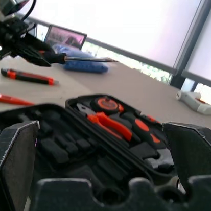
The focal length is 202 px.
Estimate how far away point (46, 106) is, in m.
0.385
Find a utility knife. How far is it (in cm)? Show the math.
Position in the image: (27, 76)
Endpoints: (0, 71), (58, 83)
Apparent span = √((58 − 0)² + (83 − 71)²) = 59 px
True span ≈ 15.4 cm
Depth = focal length × true span ÷ apparent span = 202 × 15.4 ÷ 59 = 52.7 cm
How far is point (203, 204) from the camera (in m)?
0.044
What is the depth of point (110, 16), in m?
1.028
